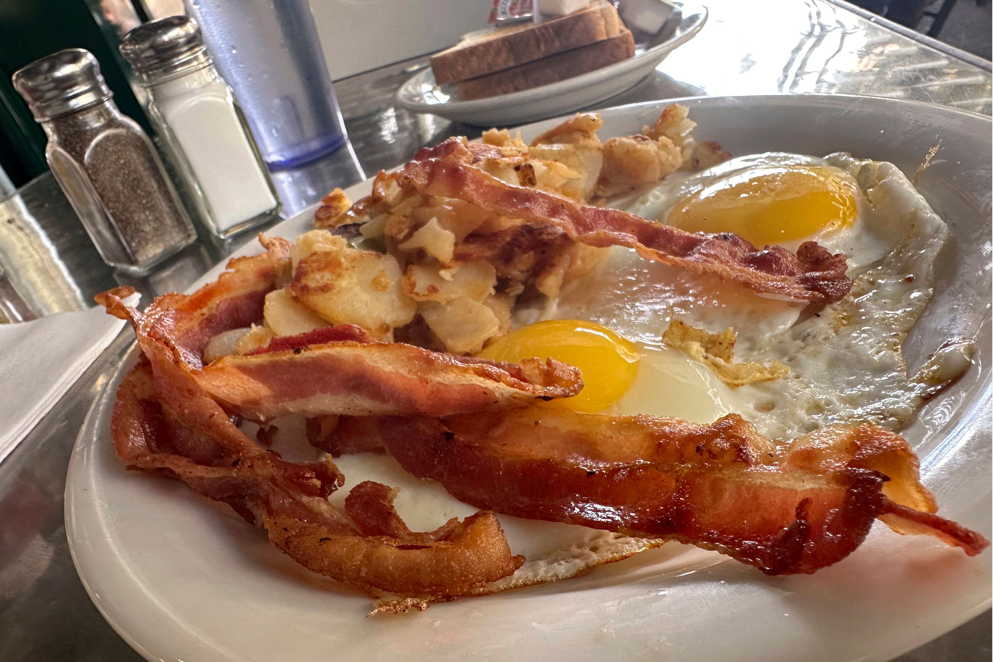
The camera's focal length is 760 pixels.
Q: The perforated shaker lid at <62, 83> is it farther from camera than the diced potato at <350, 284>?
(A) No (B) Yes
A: (B)
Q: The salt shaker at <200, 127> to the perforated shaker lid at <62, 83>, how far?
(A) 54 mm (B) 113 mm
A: (A)
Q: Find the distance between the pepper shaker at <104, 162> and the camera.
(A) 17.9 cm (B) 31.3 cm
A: (B)
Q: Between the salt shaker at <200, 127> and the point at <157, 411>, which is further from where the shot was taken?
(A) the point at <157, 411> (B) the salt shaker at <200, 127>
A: (B)
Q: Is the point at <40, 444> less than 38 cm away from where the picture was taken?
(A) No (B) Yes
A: (B)
